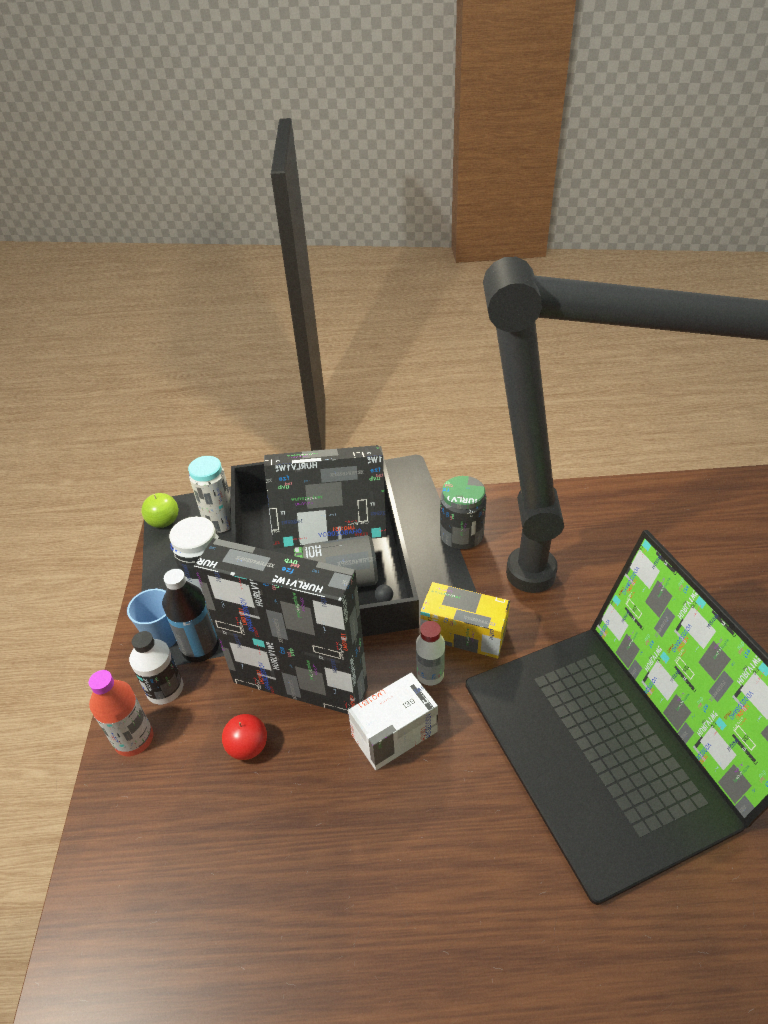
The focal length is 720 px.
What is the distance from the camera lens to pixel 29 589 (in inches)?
91.13

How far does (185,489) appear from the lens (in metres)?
2.628

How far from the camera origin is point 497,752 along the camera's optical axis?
105.2 cm

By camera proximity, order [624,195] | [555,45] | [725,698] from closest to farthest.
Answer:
[725,698] → [555,45] → [624,195]

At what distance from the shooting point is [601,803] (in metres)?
0.980

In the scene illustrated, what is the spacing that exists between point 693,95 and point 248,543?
10.645 ft

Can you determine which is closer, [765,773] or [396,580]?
[765,773]

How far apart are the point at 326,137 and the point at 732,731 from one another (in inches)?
139.87

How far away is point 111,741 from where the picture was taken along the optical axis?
1.049 meters

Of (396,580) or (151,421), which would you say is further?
(151,421)

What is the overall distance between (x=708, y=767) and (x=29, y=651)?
1.886 meters

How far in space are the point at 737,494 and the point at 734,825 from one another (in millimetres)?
683

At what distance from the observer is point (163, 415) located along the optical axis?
2.961m

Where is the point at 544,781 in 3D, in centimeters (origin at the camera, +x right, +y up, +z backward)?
(22.3, -37.5, -100.6)

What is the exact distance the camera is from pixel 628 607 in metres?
1.100

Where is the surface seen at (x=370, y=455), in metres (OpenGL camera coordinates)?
(-0.023, 0.096, -1.233)

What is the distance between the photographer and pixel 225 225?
13.271 ft
